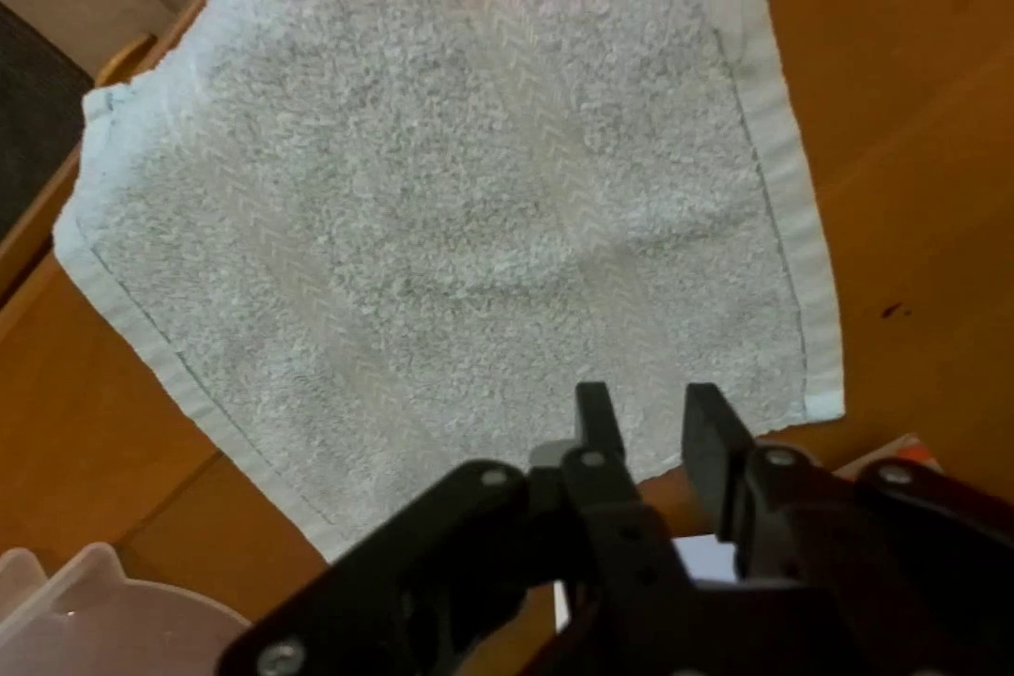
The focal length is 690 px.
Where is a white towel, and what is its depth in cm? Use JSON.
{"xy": [484, 254], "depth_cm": 23.5}
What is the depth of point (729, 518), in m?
0.139
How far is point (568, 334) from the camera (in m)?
0.252
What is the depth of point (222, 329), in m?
0.243
